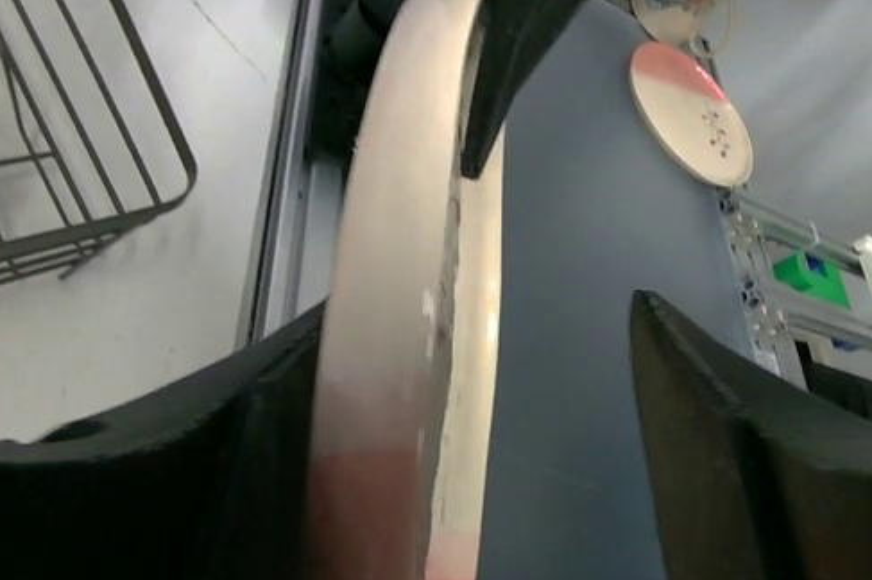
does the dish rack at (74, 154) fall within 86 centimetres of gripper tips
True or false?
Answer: True.
